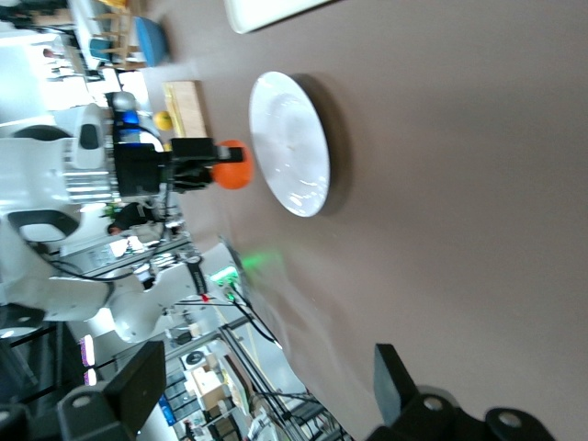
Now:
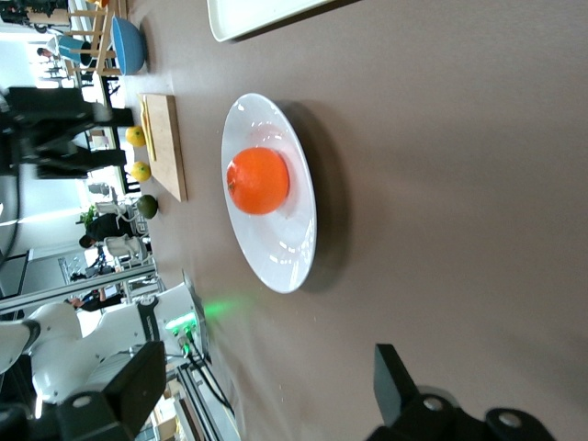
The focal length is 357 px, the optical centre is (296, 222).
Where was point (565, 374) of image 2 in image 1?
[476, 216]
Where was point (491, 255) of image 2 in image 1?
[433, 156]
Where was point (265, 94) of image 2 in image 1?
[282, 71]
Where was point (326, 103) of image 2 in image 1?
[326, 73]
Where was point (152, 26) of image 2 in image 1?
[172, 22]
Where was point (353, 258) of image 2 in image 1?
[355, 181]
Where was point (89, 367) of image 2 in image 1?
[155, 314]
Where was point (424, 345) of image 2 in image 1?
[405, 227]
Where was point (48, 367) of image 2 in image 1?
[123, 315]
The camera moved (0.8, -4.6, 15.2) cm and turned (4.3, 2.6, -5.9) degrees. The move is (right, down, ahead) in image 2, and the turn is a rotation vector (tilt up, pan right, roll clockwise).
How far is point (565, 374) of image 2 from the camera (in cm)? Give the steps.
Same point in image 1: (476, 216)
Lens distortion: small
Corrected for the turn = (476, 216) rotated by (-4.3, -2.6, 5.9) degrees = (455, 260)
Shift in y = 260 - 374 = -114 px
Pixels from centre = 260 - 222 = 38 px
Depth = (focal length * move down - pixels from centre * move ahead) / shift = (357 * (-4.6) - 38 * 15.2) / (-114) = (-1642.2 - 577.6) / (-114) = -2219.8 / (-114) = 19.5 cm
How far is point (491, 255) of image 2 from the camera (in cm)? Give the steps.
Same point in image 1: (433, 156)
Lens distortion: small
Corrected for the turn = (433, 156) rotated by (-4.3, -2.6, 5.9) degrees = (418, 197)
Shift in x = 418 - 491 = -73 px
Pixels from centre = 418 - 296 = 122 px
Depth = (focal length * move right - pixels from centre * move ahead) / shift = (357 * 0.8 - 122 * 15.2) / (-73) = (285.6 - 1854.4) / (-73) = -1568.8 / (-73) = 21.5 cm
